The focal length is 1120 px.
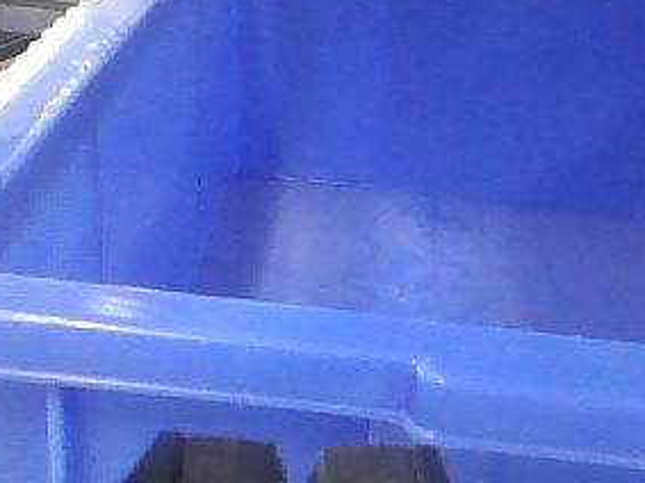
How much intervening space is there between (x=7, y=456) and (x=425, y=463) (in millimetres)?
160

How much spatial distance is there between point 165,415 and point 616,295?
42.2 centimetres

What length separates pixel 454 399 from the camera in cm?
21.6

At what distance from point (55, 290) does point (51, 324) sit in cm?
1.1

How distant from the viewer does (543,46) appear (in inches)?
25.67

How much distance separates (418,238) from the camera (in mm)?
650

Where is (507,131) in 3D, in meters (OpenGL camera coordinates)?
(0.110, 0.066, -0.676)

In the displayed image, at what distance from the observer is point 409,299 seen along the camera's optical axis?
585 millimetres

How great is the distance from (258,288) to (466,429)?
0.366m

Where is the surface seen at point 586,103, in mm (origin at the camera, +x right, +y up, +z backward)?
(154, 81, -666)

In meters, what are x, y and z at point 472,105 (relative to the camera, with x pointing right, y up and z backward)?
(0.089, 0.080, -0.669)

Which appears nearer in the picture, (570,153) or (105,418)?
(105,418)

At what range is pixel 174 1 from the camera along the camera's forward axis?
0.472 m

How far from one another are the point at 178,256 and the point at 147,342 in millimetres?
317

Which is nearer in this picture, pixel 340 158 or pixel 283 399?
pixel 283 399

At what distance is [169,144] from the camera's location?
0.482 meters

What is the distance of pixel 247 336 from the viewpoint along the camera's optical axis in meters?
0.222

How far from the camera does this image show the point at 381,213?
2.220 ft

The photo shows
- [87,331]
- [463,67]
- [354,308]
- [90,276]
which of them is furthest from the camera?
[463,67]

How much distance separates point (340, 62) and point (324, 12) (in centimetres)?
3.1

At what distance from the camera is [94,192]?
1.195 ft

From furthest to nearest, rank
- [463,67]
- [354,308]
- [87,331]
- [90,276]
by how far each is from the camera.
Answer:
[463,67], [354,308], [90,276], [87,331]

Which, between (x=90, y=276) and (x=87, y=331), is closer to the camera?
(x=87, y=331)
